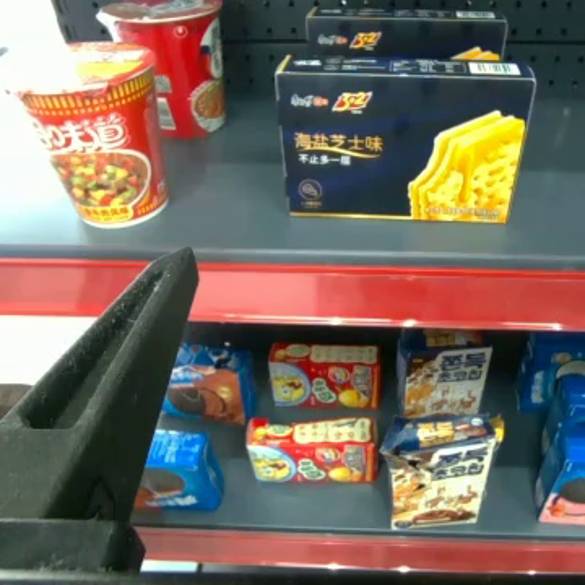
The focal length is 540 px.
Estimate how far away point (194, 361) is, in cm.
69.2
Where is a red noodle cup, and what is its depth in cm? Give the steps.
Pixel: (91, 104)
Edge pixels: (83, 44), (100, 226)
Size in the image = √((100 − 83)² + (226 − 44)²) = 183 px
Physical size ≈ 11.6 cm
Distance = focal length × physical size / size in the image = 540 × 11.6 / 183 = 34.2 cm
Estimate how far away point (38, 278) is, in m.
0.356
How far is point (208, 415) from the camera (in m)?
0.728
